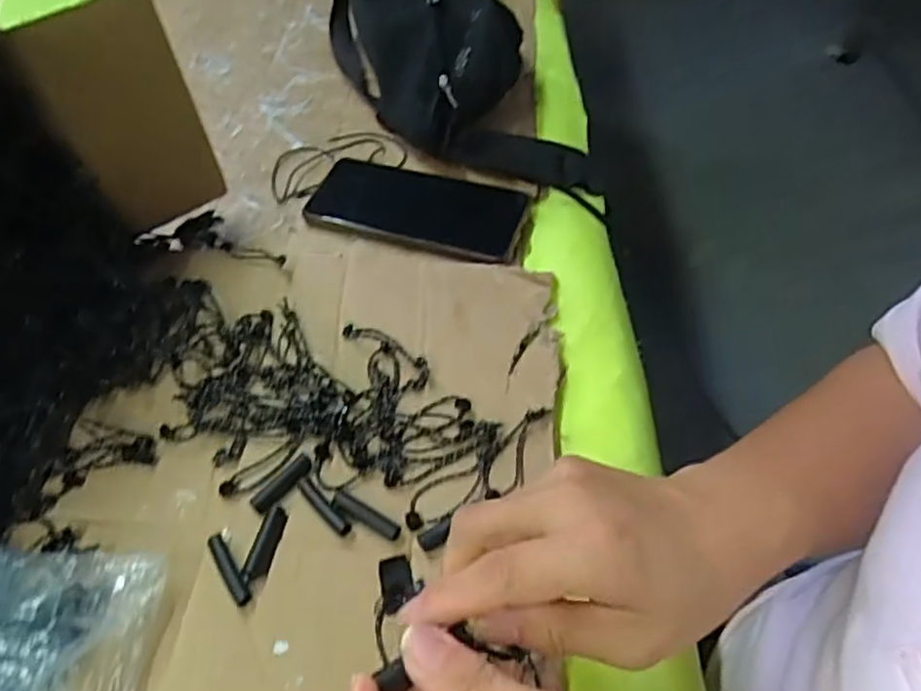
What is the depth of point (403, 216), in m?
0.508
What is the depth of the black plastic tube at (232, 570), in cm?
33.8
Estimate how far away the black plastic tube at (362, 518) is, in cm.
35.3
